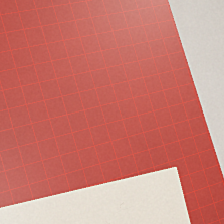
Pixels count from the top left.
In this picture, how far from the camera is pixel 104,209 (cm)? 33.6 cm, roughly.
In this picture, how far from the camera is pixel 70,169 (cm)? 33.3 cm, roughly.
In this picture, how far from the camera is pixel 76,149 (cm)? 34.0 cm, roughly.
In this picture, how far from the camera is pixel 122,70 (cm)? 37.5 cm, roughly.
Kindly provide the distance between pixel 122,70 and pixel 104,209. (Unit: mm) Around 135 mm, point to point.
